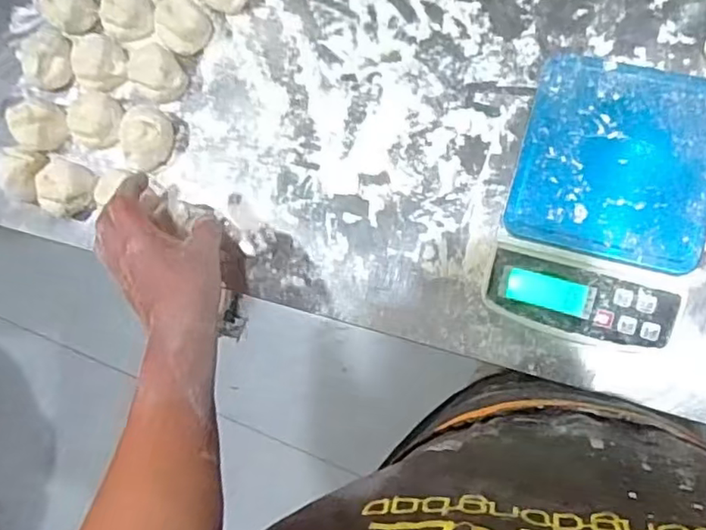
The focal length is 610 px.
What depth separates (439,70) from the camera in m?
0.531

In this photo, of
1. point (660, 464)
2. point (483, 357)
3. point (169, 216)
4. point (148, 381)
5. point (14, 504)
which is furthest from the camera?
point (14, 504)

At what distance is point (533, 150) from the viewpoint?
45.8 centimetres

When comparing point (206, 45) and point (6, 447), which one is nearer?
point (206, 45)

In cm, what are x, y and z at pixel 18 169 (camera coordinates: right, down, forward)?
(-29.2, -8.4, 59.7)

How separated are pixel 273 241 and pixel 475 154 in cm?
19.6

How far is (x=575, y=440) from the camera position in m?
0.306

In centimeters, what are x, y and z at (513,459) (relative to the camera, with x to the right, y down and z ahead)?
(7.8, 9.5, 28.4)

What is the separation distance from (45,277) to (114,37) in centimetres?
117.8

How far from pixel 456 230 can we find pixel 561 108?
0.428 feet

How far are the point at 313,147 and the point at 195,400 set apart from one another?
0.244m

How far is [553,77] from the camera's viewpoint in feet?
1.497

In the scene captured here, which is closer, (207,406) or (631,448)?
(631,448)

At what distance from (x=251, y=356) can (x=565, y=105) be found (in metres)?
0.999

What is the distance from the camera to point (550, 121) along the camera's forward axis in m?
0.455

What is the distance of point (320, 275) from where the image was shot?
547 mm

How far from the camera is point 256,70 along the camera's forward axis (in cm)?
57.8

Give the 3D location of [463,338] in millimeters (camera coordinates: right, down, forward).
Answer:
(94, 63, 506)

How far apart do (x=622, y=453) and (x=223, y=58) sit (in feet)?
1.586

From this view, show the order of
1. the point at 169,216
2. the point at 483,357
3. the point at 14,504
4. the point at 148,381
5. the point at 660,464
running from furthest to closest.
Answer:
1. the point at 14,504
2. the point at 169,216
3. the point at 483,357
4. the point at 148,381
5. the point at 660,464

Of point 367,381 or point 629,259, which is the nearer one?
point 629,259

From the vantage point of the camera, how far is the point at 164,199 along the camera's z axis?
0.589m

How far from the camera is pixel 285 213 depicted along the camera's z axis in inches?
22.07
